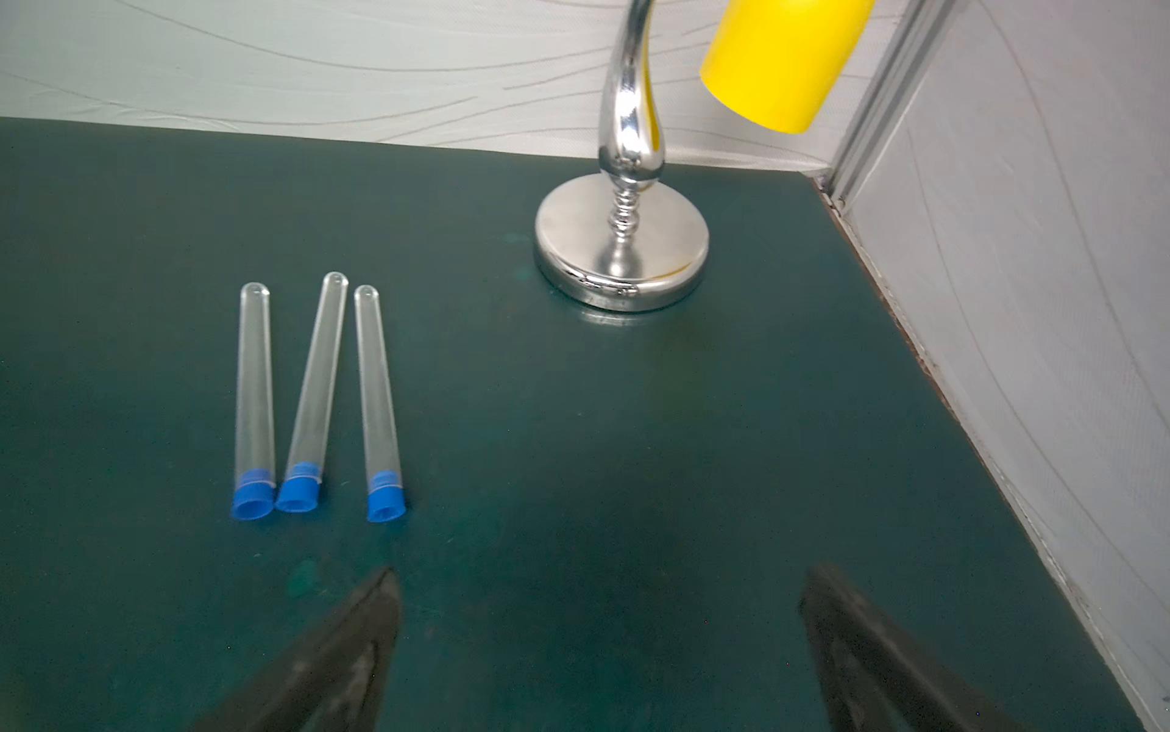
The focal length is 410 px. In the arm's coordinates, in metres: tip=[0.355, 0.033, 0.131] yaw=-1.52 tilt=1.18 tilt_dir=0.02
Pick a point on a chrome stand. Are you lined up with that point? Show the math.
Chrome stand: pixel (621, 241)
Spot straight below the gripper: (577, 661)
Error right in the image ≈ 0.022 m
Error up in the image ≈ 0.258 m
Image right, in the arm's axes = (cos(yaw), sin(yaw)) = (cos(-1.52), sin(-1.52)) = (0.051, -0.999)
Image up, in the arm's axes = (-sin(yaw), cos(yaw)) = (0.999, 0.051)
Move = error right × image right + error up × image up = 0.022 × (0.051, -0.999) + 0.258 × (0.999, 0.051) = (0.259, -0.009) m
New position = tip + move = (0.355, 0.033) + (0.259, -0.009) = (0.614, 0.024) m
Length of the move = √(0.259² + (-0.009)²) = 0.259 m
Lined up (within 0.02 m)? 0.259 ≥ 0.02, so no
